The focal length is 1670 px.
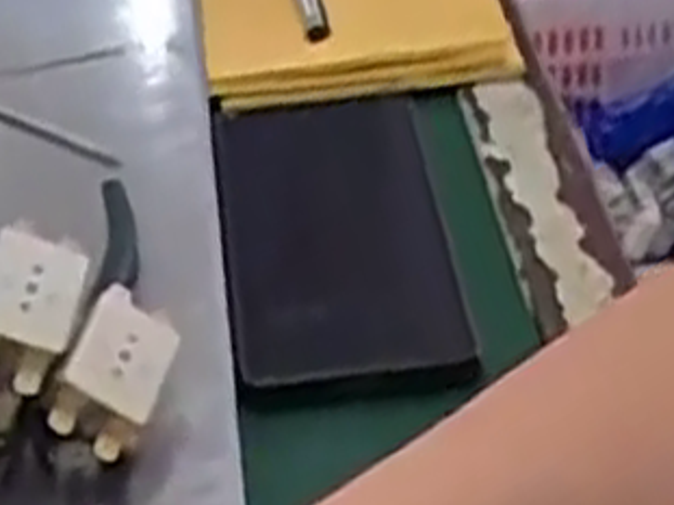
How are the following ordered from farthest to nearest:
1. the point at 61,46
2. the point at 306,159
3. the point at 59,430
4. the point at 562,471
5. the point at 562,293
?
1. the point at 61,46
2. the point at 306,159
3. the point at 562,293
4. the point at 59,430
5. the point at 562,471

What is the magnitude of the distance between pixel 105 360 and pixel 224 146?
0.185 metres

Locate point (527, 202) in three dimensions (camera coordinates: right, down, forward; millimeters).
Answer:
(71, -19, 625)

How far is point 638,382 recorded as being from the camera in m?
0.429

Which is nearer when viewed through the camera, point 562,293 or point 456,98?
point 562,293

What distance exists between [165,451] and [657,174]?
0.804 meters

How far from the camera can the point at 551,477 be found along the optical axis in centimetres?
40.3

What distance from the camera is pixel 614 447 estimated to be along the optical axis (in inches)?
16.20

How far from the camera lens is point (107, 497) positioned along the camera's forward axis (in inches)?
19.40

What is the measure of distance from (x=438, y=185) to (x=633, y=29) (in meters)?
1.234

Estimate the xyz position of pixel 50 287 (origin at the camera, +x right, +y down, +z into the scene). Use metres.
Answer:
(-0.082, 0.010, 0.480)

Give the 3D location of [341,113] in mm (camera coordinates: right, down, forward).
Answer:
(2, -56, 670)

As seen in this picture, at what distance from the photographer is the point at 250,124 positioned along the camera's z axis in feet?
2.171

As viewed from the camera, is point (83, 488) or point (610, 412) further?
point (83, 488)

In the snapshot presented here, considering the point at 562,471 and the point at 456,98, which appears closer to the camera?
the point at 562,471

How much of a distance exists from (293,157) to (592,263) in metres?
0.124

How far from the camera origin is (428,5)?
82.1 cm

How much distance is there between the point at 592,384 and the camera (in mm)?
430

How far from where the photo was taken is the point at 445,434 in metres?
0.420

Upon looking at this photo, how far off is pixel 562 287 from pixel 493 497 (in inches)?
7.68

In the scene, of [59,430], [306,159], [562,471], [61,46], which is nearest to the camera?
[562,471]

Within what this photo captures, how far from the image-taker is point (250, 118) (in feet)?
2.183

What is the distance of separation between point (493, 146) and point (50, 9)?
37.5 centimetres
